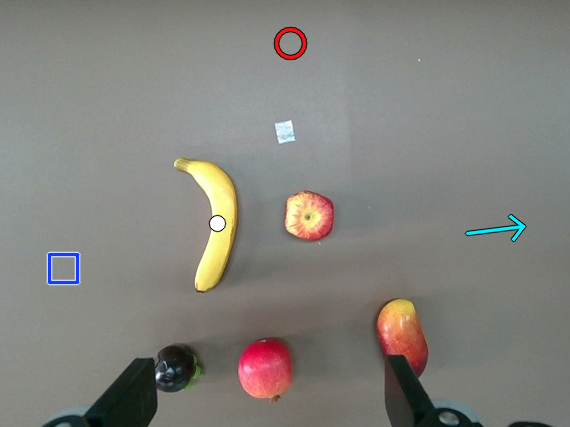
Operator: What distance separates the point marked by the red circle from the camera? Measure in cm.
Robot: The camera is 54.7 cm from the point marked by the red circle.
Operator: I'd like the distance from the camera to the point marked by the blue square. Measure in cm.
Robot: It's 57.8 cm away.
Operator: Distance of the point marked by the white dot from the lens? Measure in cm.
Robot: 53.5 cm from the camera.
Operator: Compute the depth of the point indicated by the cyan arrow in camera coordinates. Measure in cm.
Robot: I'd estimate 56.4 cm.
